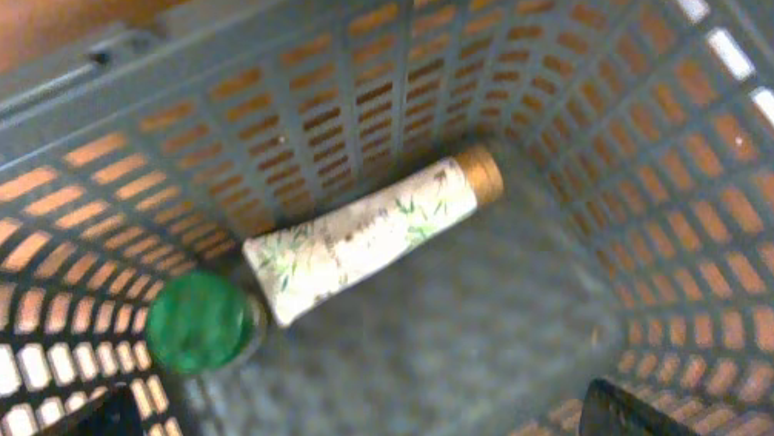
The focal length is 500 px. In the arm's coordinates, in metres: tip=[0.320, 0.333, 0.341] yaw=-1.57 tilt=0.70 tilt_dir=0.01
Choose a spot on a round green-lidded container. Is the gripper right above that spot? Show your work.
Round green-lidded container: at (206, 318)
Spot straight below the gripper: (363, 369)
Gap right in the image ≈ -0.104 m
Gap up in the image ≈ 0.034 m
Image right, in the arm's axes = (cos(yaw), sin(yaw)) = (cos(-1.57), sin(-1.57)) = (0.001, -1.000)
Image up, in the arm's axes = (-sin(yaw), cos(yaw)) = (1.000, 0.001)
Move = gap right × image right + gap up × image up = -0.104 × (0.001, -1.000) + 0.034 × (1.000, 0.001) = (0.034, 0.104) m
Goal = tip + move = (0.320, 0.333) + (0.034, 0.104) = (0.354, 0.437) m
Distance to move = √(0.034² + 0.104²) = 0.109 m
Lined up (within 0.02 m)? 0.109 ≥ 0.02, so no
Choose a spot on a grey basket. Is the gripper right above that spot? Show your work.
Grey basket: at (648, 76)
Spot straight below the gripper: (363, 369)
Gap right in the image ≈ 0.158 m
Gap up in the image ≈ 0.162 m
Image right, in the arm's axes = (cos(yaw), sin(yaw)) = (cos(-1.57), sin(-1.57)) = (0.001, -1.000)
Image up, in the arm's axes = (-sin(yaw), cos(yaw)) = (1.000, 0.001)
Move = gap right × image right + gap up × image up = 0.158 × (0.001, -1.000) + 0.162 × (1.000, 0.001) = (0.162, -0.158) m
Goal = tip + move = (0.320, 0.333) + (0.162, -0.158) = (0.482, 0.175) m
Distance to move = √(0.162² + (-0.158)²) = 0.226 m
Lined up (within 0.02 m)? 0.226 ≥ 0.02, so no
